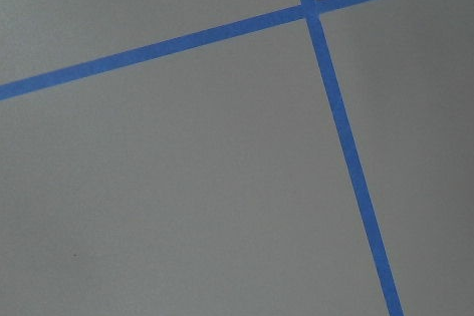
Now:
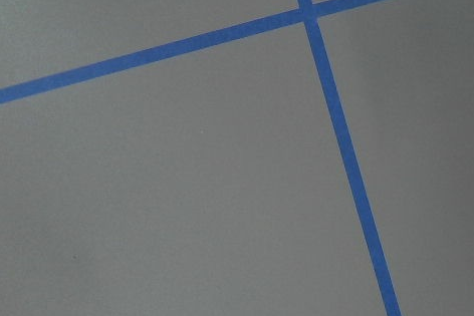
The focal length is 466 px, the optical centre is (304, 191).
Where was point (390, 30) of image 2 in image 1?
[391, 27]
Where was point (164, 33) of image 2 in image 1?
[165, 29]
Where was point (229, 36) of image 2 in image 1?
[231, 32]
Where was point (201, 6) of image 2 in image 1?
[202, 2]
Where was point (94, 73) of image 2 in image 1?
[96, 69]
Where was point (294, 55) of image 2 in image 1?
[296, 52]
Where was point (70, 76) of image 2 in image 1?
[71, 72]
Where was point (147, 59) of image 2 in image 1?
[148, 55]
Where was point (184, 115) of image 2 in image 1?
[186, 112]
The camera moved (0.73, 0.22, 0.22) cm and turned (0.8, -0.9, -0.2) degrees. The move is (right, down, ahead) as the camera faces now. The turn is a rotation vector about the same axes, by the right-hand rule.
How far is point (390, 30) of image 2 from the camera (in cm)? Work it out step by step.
Match in image 1: (391, 27)
Lens distortion: small
Without the rotation = (391, 27) rotated by (-0.8, 0.9, 0.2) degrees = (399, 34)
Parallax in x = 399 - 390 = 9 px, too small to triangulate
Depth: about 34.8 cm
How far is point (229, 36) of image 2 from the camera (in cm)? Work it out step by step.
Match in image 1: (231, 32)
Lens distortion: small
Without the rotation = (231, 32) rotated by (-0.8, 0.9, 0.2) degrees = (239, 39)
Parallax in x = 239 - 229 = 10 px
Pixels from centre = 239 - 304 = -65 px
Depth = (focal length * move right - pixels from centre * move ahead) / parallax = (466 * 0.73 - (-65) * 0.22) / 10 = (340.18 - (-14.3)) / 10 = 354.48 / 10 = 35.4 cm
